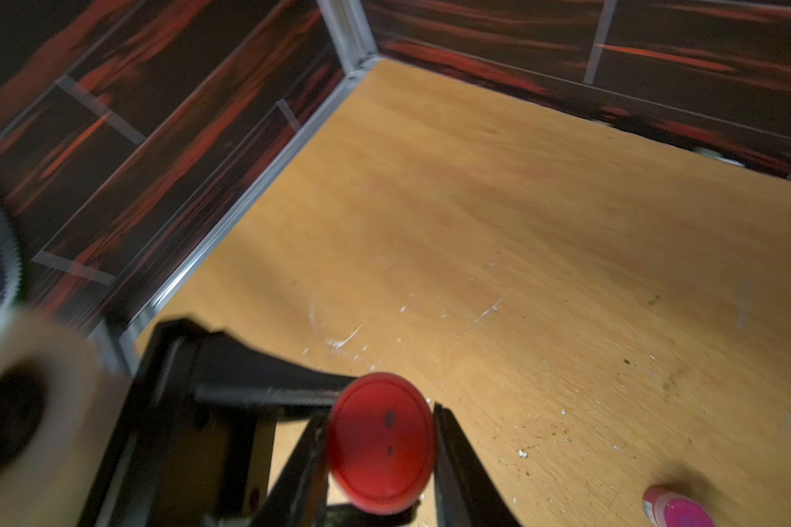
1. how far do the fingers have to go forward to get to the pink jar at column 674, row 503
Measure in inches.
2.6 inches
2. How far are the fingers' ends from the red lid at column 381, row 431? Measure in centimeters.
1.1 centimeters
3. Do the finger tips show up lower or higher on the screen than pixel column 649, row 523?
Higher
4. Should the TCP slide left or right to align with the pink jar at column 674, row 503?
Right
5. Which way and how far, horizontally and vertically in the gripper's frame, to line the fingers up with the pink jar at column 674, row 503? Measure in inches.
Right: 9.1 inches, down: 6.8 inches
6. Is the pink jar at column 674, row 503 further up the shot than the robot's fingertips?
No
